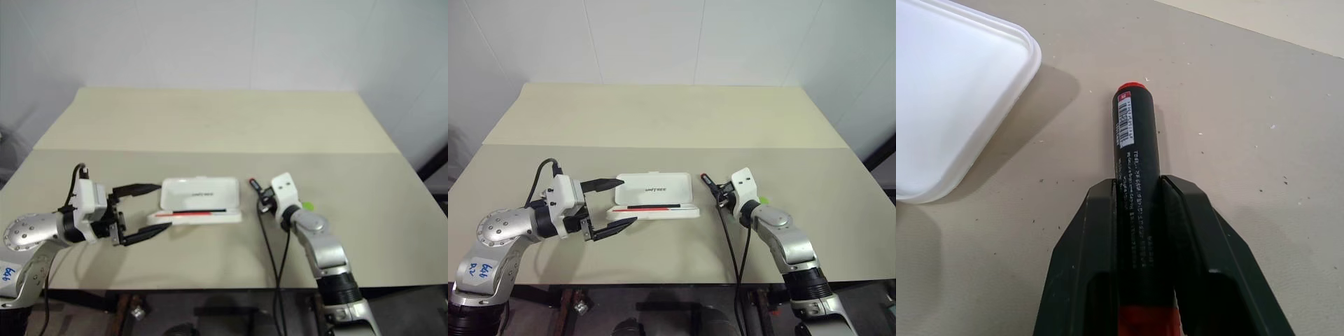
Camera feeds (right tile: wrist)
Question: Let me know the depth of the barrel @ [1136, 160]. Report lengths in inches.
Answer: approximately 3.8 inches

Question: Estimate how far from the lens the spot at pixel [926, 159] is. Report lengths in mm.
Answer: approximately 108 millimetres

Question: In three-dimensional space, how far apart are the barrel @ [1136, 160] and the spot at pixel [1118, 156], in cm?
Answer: approximately 0.8 centimetres

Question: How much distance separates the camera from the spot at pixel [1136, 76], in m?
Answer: approximately 0.143 metres

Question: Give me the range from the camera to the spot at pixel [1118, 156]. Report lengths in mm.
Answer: approximately 101 millimetres

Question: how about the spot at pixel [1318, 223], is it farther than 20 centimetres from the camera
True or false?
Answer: false

